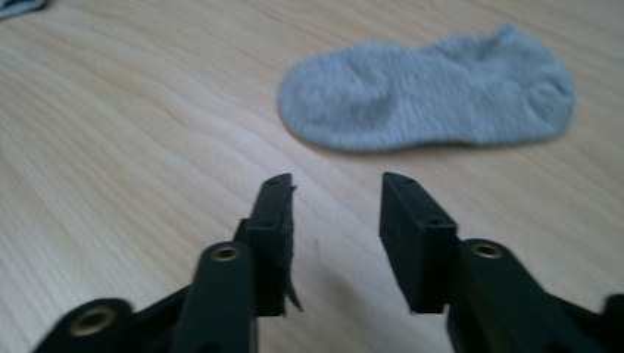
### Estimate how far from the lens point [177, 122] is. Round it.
0.17 metres from the camera.

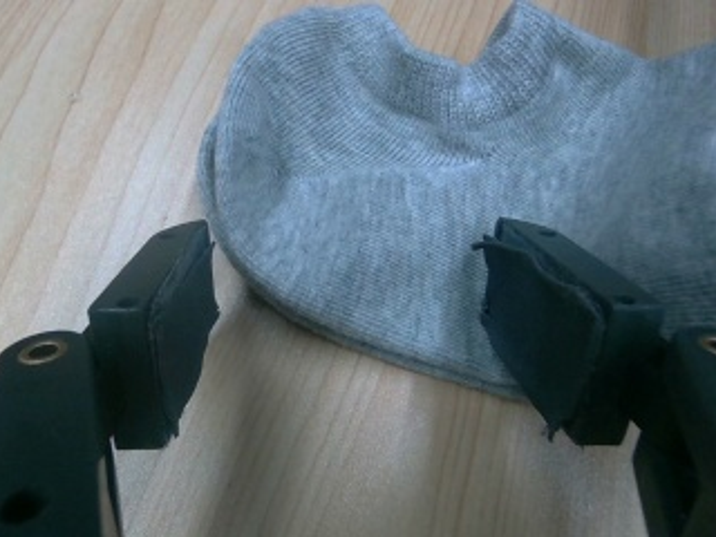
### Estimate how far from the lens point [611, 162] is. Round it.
0.12 metres from the camera.

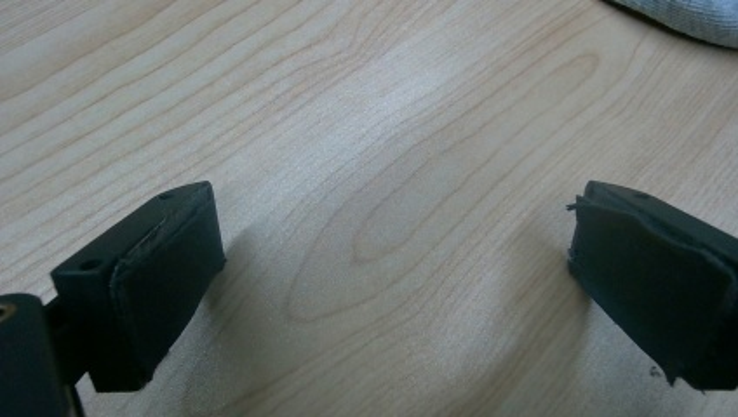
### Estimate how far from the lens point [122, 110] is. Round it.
0.12 metres from the camera.

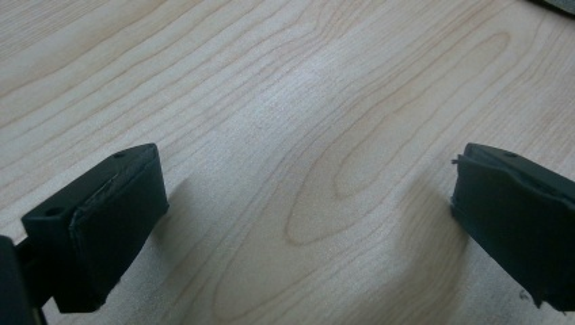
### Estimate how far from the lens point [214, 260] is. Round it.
0.09 metres from the camera.

